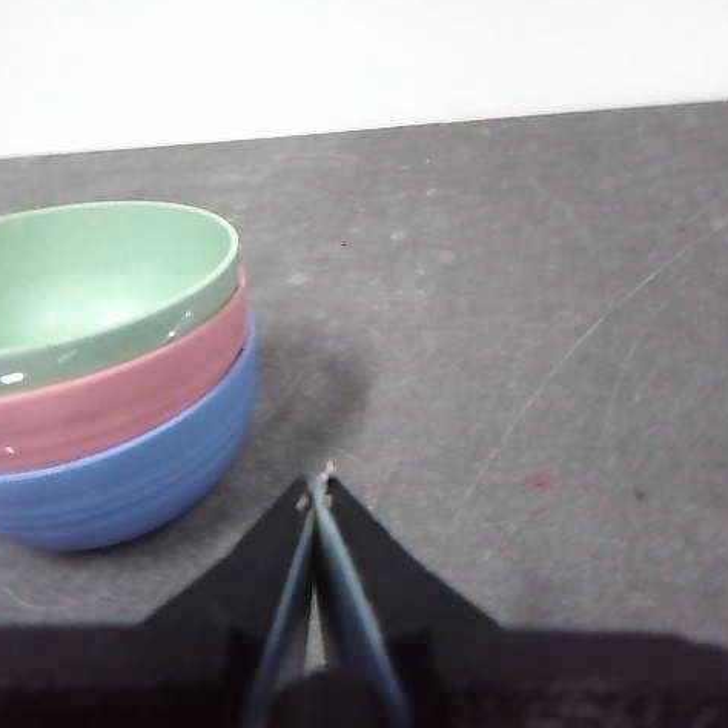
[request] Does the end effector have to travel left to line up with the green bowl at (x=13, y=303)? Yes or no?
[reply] Yes
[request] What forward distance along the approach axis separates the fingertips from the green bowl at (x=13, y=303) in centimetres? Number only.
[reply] 21.4
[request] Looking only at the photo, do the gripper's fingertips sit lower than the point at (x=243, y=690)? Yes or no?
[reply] No
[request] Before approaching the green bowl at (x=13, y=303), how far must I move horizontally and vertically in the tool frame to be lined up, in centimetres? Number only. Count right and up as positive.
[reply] [-14.5, -2.3]
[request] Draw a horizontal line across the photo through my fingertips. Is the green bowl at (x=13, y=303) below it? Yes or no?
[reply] No
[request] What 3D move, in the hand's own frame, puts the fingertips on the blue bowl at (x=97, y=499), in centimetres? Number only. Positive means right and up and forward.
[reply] [-8.2, -6.9, 11.6]
